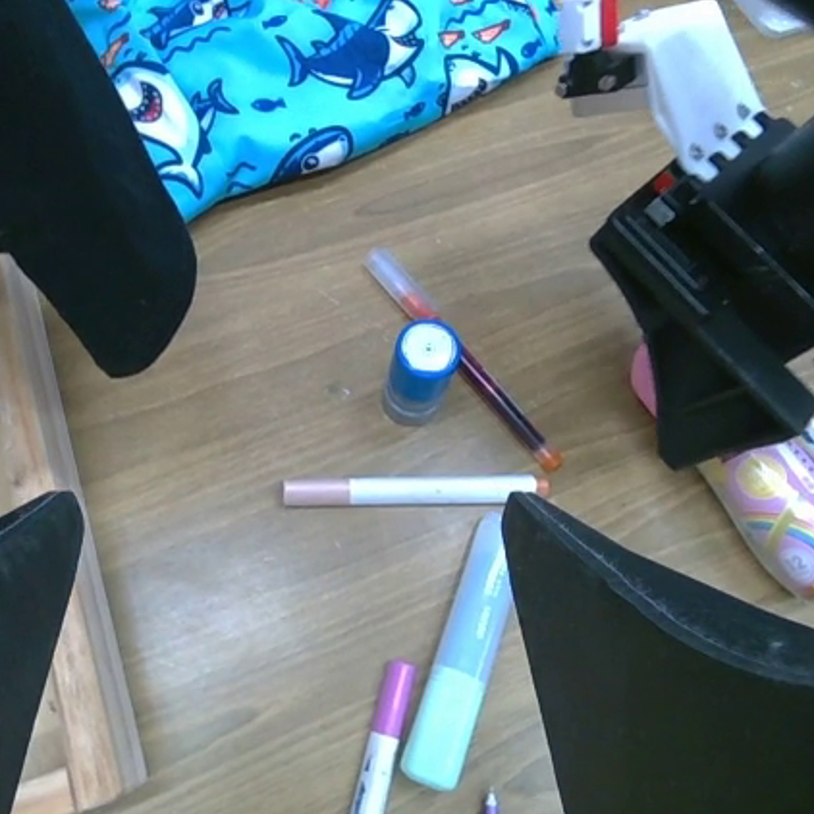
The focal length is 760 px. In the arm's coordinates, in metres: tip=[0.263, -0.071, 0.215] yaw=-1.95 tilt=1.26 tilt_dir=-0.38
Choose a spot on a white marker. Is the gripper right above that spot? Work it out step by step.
White marker: at (390, 490)
Where the gripper would land: (295, 628)
Gap right in the image ≈ 0.043 m
Gap up in the image ≈ 0.060 m
Image right, in the arm's axes = (cos(yaw), sin(yaw)) = (cos(-1.95), sin(-1.95)) = (-0.370, -0.929)
Image up, in the arm's axes = (-sin(yaw), cos(yaw)) = (0.929, -0.370)
Move = gap right * image right + gap up * image up = 0.043 * (-0.370, -0.929) + 0.060 * (0.929, -0.370) = (0.040, -0.062) m
Goal = tip + move = (0.263, -0.071) + (0.040, -0.062) = (0.303, -0.133) m
Length of the move = sqrt(0.040^2 + (-0.062)^2) = 0.074 m
Lined up (within 0.02 m)? 0.074 >= 0.02, so no
